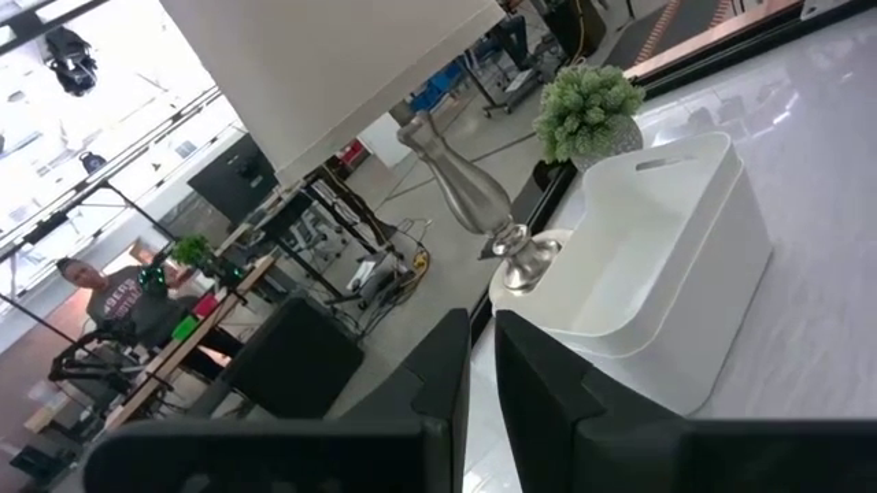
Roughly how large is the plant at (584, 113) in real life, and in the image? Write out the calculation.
Actual size ≈ 11.2 cm
Opposite edges: (541, 113), (633, 113)
Apparent size = 633 - 541 = 92 px
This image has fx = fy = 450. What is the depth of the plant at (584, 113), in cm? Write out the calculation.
Distance from the camera = focal length * actual size / apparent size = 450 * 11.2 / 92 = 54.8 cm
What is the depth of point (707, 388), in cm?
30.0
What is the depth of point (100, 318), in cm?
277.2
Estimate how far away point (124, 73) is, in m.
3.859
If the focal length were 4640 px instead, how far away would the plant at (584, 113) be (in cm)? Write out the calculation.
Distance from the camera = focal length * actual size / apparent size = 4640 * 11.2 / 92 = 564.9 cm
